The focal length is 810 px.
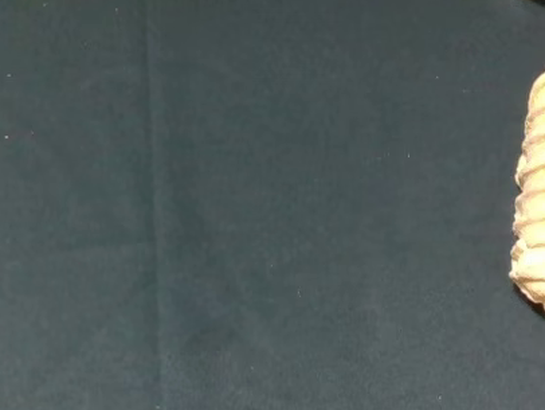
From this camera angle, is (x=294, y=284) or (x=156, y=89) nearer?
(x=294, y=284)

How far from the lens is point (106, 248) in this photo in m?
0.400

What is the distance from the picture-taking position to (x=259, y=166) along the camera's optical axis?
1.398ft

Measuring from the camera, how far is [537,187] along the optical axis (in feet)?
1.260

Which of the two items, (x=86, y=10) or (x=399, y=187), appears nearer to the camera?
(x=399, y=187)

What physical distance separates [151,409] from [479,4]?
0.301 m

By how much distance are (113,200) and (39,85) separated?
8.9 cm

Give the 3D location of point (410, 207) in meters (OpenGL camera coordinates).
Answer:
(0.069, -0.001, -0.413)

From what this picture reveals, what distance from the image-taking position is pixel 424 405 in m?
0.359

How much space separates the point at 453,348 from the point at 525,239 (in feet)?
0.195

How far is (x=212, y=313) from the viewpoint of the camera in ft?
1.251

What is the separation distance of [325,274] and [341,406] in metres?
0.065

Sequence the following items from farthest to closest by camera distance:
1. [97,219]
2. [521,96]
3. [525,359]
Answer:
[521,96], [97,219], [525,359]

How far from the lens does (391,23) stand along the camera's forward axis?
0.480 metres

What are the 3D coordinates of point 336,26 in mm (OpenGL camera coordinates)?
(37, 103, -479)

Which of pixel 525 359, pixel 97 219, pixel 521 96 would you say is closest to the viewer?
pixel 525 359

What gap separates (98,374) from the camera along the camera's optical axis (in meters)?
0.365

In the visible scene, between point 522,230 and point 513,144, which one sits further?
point 513,144

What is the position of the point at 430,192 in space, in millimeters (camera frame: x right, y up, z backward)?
(80, 6, -418)

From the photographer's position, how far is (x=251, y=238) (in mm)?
403

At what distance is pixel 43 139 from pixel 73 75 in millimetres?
45

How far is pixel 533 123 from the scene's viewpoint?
1.367ft
